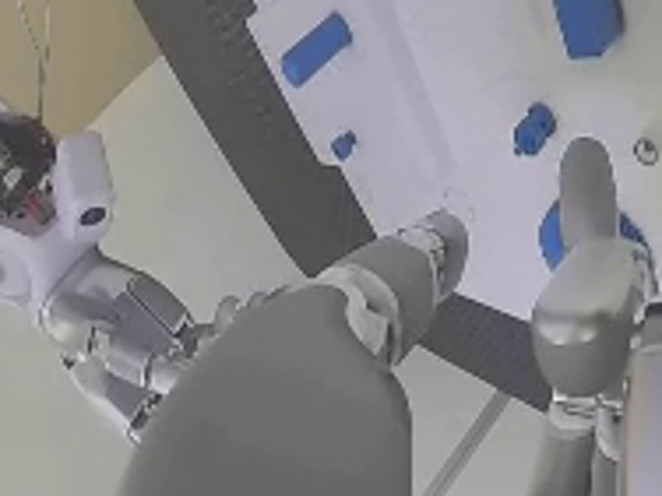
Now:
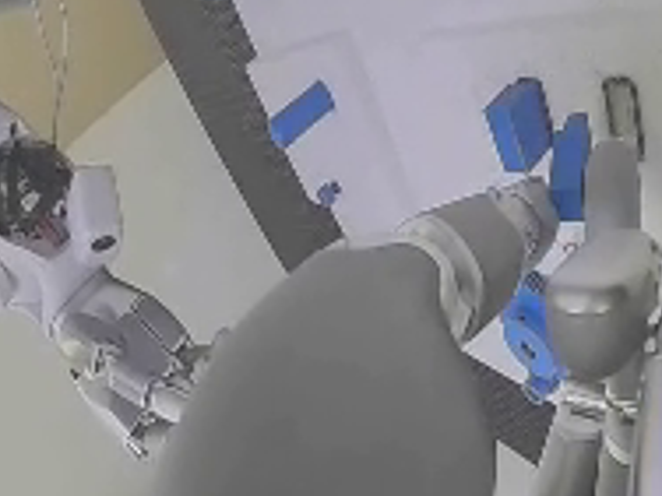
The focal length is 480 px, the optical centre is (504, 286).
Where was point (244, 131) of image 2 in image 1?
[243, 98]
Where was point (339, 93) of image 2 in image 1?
[358, 22]
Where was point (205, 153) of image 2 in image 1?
[199, 149]
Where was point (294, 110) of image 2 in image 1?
[303, 50]
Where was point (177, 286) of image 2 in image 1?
[178, 288]
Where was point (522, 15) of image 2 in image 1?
out of view
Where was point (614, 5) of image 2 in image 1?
out of view
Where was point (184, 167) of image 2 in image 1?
[178, 165]
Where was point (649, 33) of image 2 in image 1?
out of view
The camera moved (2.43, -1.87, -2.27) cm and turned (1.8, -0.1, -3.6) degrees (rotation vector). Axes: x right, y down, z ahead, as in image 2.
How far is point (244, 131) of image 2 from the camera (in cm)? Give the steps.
In image 1: (243, 98)
Lens distortion: too large to triangulate
Estimated depth ~ 45.3 cm
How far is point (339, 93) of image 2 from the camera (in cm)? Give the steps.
In image 1: (358, 22)
Lens distortion: too large to triangulate
Estimated depth ~ 24.1 cm
